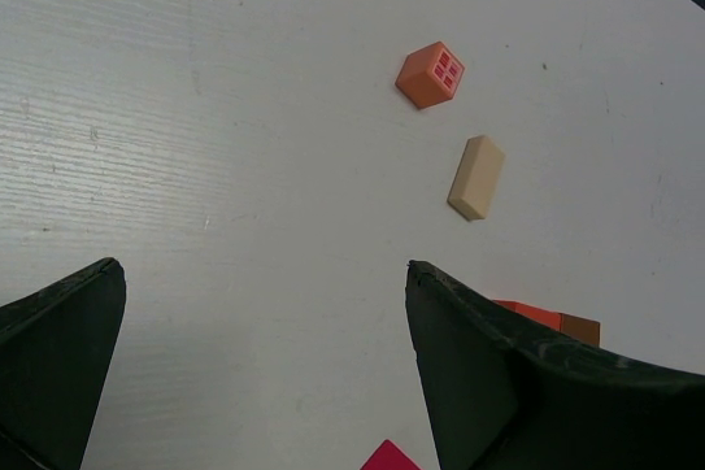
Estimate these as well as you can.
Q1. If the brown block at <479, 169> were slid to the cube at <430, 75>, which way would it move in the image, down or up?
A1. up

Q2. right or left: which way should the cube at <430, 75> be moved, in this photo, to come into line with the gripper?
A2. left

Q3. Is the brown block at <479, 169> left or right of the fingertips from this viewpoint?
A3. right

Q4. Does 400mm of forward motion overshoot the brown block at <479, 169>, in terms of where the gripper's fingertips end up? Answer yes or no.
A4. yes

